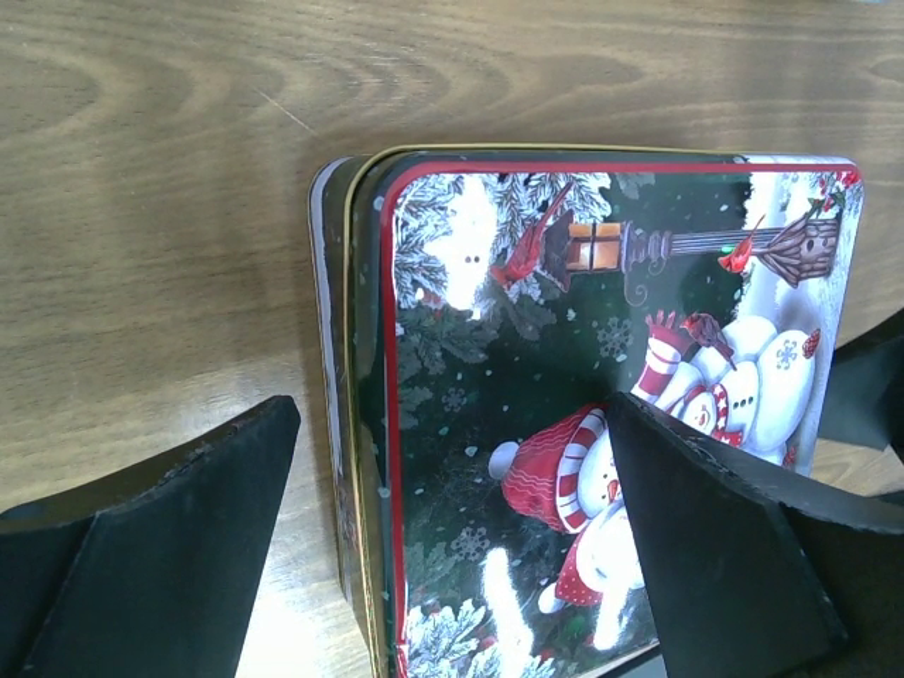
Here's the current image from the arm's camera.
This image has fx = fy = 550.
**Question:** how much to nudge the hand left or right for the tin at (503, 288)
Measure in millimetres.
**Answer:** right: 13 mm

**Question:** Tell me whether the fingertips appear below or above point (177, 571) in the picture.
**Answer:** above

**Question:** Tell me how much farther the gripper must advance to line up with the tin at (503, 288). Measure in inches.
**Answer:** 0.4 in

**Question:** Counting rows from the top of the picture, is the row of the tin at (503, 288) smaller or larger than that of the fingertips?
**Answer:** smaller

